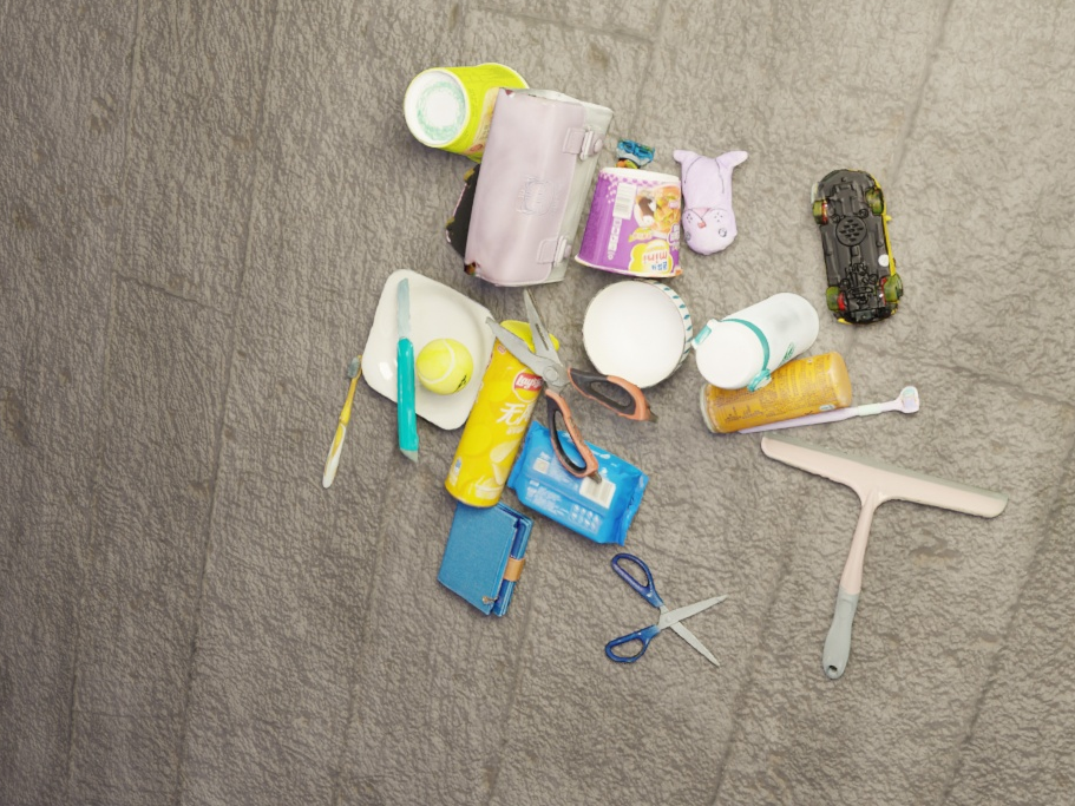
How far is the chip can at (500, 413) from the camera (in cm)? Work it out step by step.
Edges: (528, 324), (464, 504)
Real span across the line of sight ≈ 22.1 cm
Apparent span = sqrt((528 - 464)^2 + (504 - 324)^2) = 191 px
Focal length ≈ 1080 px
Depth = focal length * real span / apparent span = 1080 * 22.1 / 191 = 125.0 cm
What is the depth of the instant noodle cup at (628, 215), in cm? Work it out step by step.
Edges: (627, 167), (627, 275)
Real span across the line of sight ≈ 11.1 cm
Apparent span = 275 - 167 = 108 px
Depth = focal length * real span / apparent span = 1080 * 11.1 / 108 = 111.0 cm
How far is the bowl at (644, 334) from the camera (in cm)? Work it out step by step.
Edges: (582, 334), (692, 334)
Real span across the line of sight ≈ 11.8 cm
Apparent span = 692 - 582 = 110 px
Depth = focal length * real span / apparent span = 1080 * 11.8 / 110 = 115.9 cm
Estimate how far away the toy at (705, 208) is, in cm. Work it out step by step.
Edges: (709, 157), (709, 254)
Real span across the line of sight ≈ 10.0 cm
Apparent span = 254 - 157 = 97 px
Depth = focal length * real span / apparent span = 1080 * 10.0 / 97 = 111.3 cm
